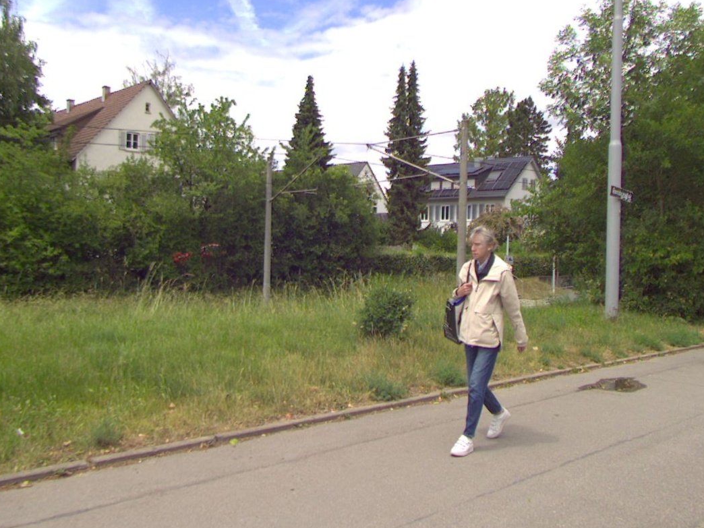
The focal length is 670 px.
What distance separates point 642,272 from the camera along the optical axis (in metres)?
15.6

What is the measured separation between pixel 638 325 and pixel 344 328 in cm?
638

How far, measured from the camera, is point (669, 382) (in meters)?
8.43

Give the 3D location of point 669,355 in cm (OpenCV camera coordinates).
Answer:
(473, 132, 1059)

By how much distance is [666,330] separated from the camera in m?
12.4

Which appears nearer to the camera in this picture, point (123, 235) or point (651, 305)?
point (651, 305)

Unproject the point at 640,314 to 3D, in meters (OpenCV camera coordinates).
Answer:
(5.69, 0.96, 13.96)

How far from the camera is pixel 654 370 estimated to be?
9323 mm

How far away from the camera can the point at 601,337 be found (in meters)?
10.8

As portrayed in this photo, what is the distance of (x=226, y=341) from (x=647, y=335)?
723 centimetres

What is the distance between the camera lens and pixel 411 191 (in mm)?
54101

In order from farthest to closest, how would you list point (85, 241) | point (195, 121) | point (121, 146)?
point (121, 146) → point (195, 121) → point (85, 241)

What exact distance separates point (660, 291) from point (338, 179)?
21.5 metres

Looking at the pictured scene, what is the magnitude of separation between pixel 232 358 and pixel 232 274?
2704 centimetres

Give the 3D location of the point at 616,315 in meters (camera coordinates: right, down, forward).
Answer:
(4.98, 0.95, 13.28)

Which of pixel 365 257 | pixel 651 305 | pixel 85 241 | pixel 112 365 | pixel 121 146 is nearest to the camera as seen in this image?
pixel 112 365

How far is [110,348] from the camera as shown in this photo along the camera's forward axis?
22.0 ft

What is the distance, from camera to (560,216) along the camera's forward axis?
2057cm

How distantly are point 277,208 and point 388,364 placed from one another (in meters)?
28.1

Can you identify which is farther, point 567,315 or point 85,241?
point 85,241

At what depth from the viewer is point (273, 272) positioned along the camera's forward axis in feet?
113

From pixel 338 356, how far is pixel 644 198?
38.5 ft
